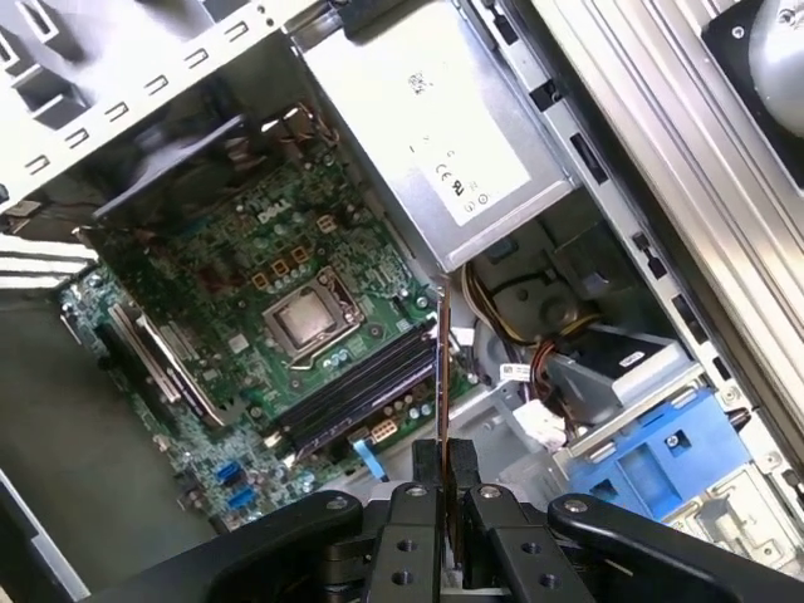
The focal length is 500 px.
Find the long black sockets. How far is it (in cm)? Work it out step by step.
Pixel: (356, 388)
Edges: (344, 375), (370, 414)
Span in pixels = √((370 − 344)² + (414 − 375)²) = 47 px
True span ≈ 3.7 cm
Distance = focal length × true span ÷ span in pixels = 500 × 3.7 ÷ 47 = 39.4 cm
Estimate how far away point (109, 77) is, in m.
0.385
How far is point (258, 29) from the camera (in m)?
0.225
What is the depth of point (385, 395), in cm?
37.8
